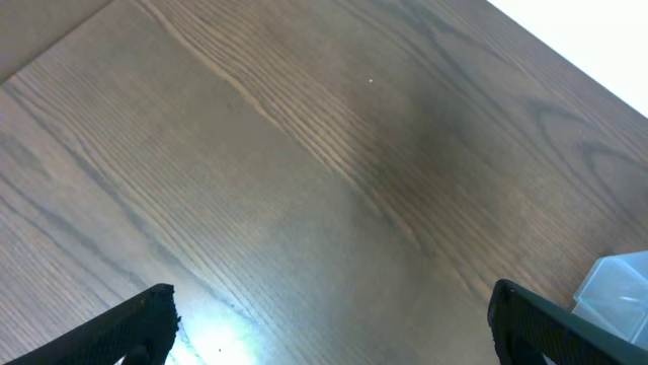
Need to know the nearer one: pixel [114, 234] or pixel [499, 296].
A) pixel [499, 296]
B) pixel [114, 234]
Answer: A
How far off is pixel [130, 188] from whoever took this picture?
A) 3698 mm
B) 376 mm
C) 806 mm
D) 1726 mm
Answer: B
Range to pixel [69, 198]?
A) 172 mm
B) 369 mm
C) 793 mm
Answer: B
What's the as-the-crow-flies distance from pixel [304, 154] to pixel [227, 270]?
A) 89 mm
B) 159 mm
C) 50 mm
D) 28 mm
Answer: B
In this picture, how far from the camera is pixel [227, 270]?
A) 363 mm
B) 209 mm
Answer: A
